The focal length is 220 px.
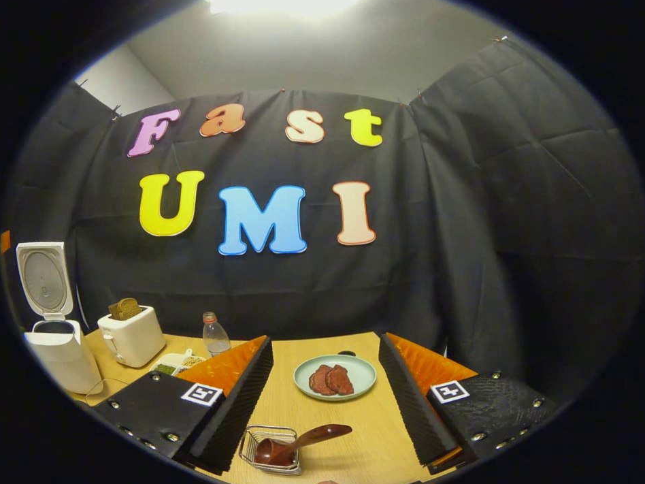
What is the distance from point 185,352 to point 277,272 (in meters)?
0.483

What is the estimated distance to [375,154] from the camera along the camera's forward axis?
92.2 cm

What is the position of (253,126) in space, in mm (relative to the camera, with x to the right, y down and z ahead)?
(-319, -603, 845)

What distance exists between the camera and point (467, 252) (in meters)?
0.684

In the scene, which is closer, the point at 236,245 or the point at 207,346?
the point at 207,346

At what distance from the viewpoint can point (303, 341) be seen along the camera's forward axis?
658 millimetres

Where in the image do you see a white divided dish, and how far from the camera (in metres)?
(177, 363), 0.429 metres

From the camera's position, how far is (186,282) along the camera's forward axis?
748 mm

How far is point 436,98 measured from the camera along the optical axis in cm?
80.7

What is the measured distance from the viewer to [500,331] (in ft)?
1.577

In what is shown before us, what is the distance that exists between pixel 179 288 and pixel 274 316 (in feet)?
1.370

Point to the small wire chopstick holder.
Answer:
(271, 448)

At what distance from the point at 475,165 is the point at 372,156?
1.533 feet

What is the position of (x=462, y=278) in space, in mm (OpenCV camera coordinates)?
(514, 151, 677)

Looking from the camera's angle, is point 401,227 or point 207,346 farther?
point 401,227

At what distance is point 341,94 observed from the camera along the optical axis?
3.119 feet

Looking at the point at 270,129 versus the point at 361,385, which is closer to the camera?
the point at 361,385

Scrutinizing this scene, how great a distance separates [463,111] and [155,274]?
5.192ft

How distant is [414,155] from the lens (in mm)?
922
